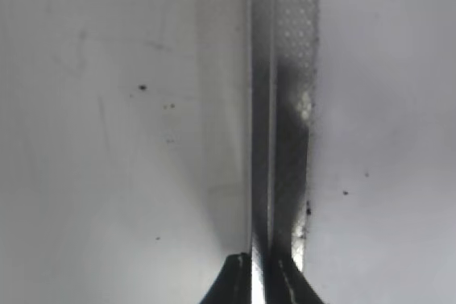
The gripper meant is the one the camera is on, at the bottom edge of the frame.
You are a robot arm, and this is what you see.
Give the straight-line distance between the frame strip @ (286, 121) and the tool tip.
54mm
